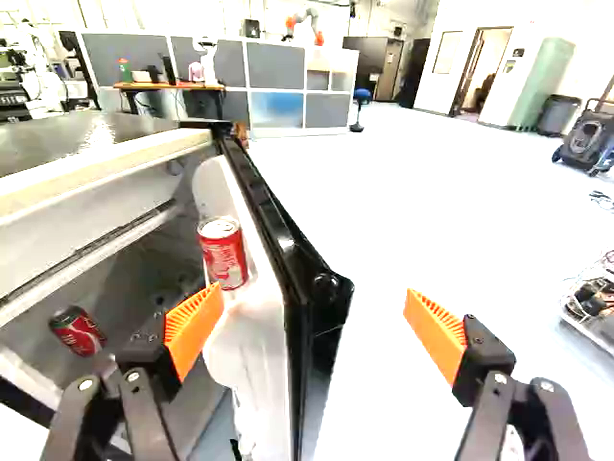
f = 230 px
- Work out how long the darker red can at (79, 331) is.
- 11.4 cm
